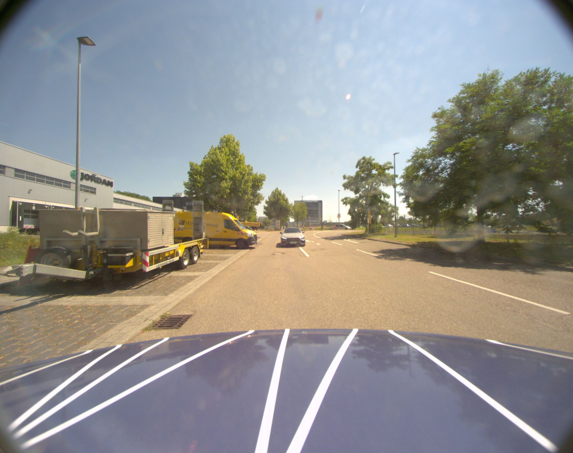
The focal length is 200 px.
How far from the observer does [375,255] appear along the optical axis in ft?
34.3

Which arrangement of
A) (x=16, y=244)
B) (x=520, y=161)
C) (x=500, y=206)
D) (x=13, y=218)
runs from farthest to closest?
1. (x=13, y=218)
2. (x=16, y=244)
3. (x=500, y=206)
4. (x=520, y=161)

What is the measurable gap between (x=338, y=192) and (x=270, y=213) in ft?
55.7

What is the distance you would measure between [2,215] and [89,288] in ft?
111

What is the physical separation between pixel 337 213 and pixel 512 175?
112ft

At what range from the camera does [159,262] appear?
6.06 m

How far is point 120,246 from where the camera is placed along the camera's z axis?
4.97m

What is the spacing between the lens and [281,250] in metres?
14.0

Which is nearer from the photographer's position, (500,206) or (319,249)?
(500,206)

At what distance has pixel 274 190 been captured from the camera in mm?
50226

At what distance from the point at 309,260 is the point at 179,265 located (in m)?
5.57

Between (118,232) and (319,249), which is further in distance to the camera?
(319,249)

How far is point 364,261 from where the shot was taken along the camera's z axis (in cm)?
881

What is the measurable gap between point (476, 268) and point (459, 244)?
18.3ft

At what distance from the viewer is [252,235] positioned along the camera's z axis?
47.0ft

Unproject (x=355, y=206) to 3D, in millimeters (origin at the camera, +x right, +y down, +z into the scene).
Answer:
(7795, -2535, 23200)

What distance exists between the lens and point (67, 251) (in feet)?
16.3

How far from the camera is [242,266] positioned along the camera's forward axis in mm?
8722

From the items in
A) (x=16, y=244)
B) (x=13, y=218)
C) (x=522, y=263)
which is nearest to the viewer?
(x=522, y=263)

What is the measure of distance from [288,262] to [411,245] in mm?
8344

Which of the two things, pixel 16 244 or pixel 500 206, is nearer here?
pixel 500 206

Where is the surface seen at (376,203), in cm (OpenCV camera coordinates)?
(975, -277, 2205)

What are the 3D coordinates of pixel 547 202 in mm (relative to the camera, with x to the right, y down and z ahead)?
(9500, -973, 7351)
